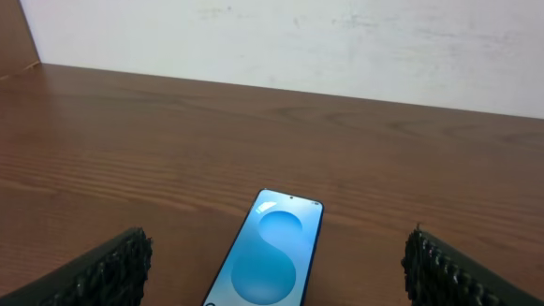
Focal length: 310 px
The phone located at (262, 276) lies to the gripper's left.
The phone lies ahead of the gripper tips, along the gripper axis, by 0.109 m.
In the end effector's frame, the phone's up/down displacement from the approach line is 0.148 m down.
